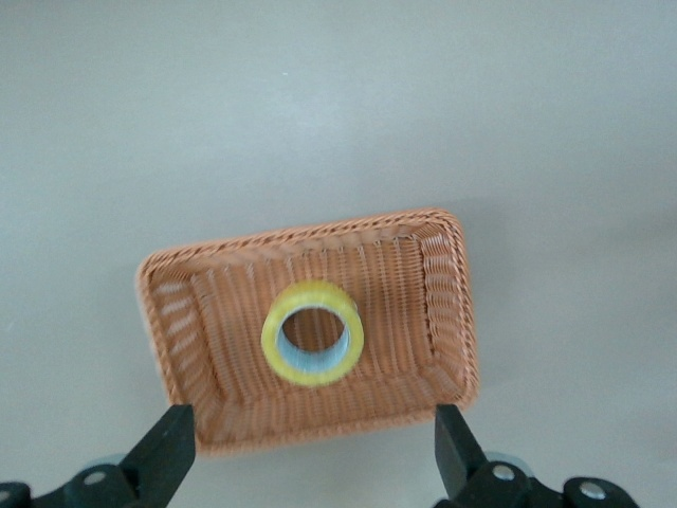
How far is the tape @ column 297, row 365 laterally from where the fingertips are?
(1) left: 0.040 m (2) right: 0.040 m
1

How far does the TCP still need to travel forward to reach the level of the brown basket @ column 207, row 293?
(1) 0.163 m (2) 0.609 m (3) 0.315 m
3

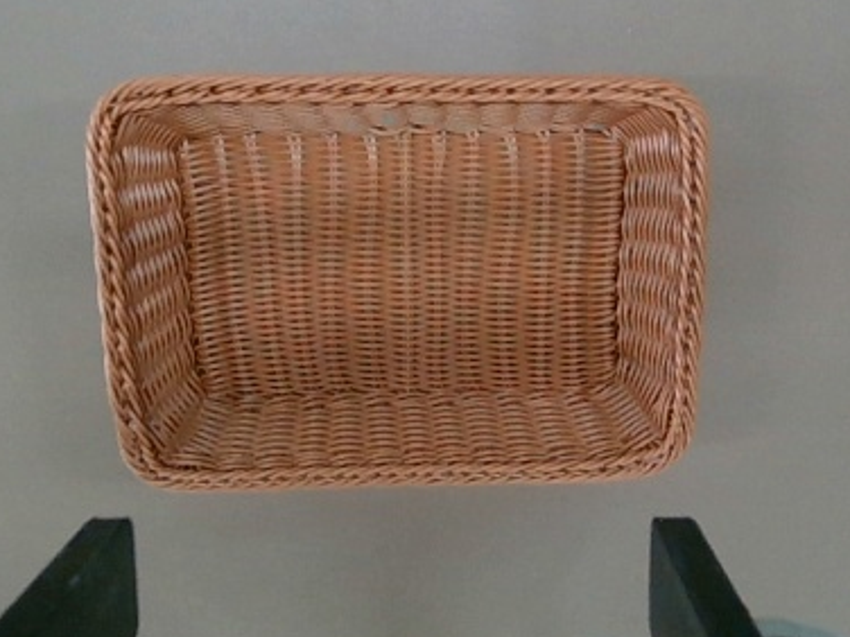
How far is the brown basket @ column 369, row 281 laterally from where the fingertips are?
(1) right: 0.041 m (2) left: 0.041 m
2

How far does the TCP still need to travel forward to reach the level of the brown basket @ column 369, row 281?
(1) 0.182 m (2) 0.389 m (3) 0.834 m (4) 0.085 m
2

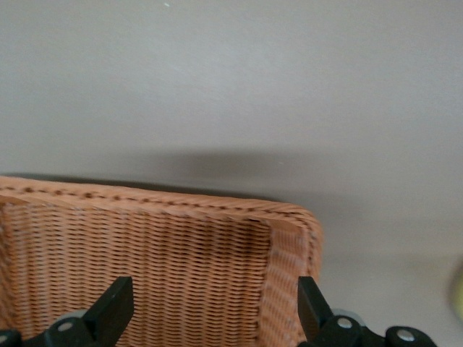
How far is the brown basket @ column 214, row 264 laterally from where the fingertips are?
Left: 0.011 m

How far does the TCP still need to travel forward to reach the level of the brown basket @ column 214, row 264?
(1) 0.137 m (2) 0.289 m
1

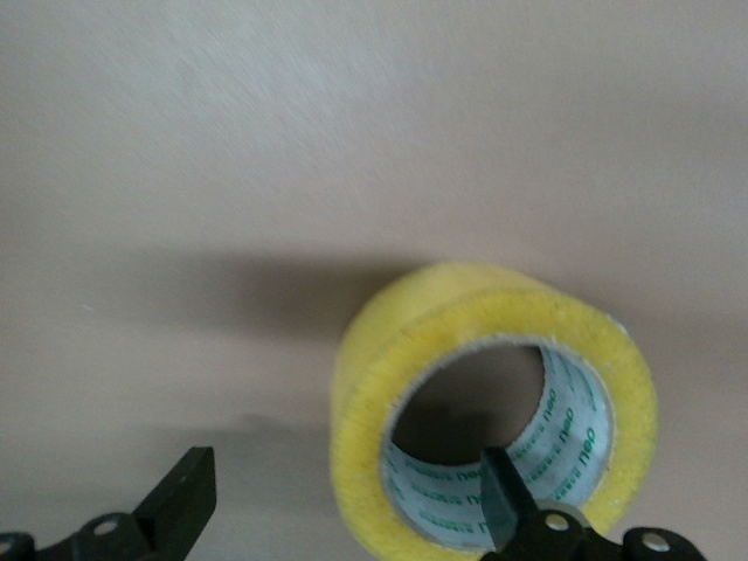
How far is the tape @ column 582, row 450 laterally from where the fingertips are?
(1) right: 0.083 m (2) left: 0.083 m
1

